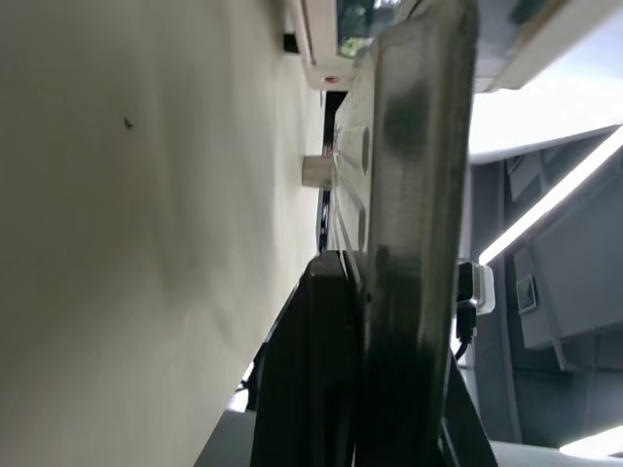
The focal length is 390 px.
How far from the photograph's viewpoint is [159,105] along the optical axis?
115mm

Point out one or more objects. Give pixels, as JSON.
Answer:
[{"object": "pale tabletop", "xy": [136, 243]}, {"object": "small pale cylinder", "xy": [317, 171]}, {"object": "metal sausage tray", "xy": [413, 195]}, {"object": "toaster oven", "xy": [321, 24]}]

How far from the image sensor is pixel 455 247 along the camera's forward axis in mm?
58

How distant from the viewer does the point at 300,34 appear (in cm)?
25.9

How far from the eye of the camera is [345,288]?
0.069 m
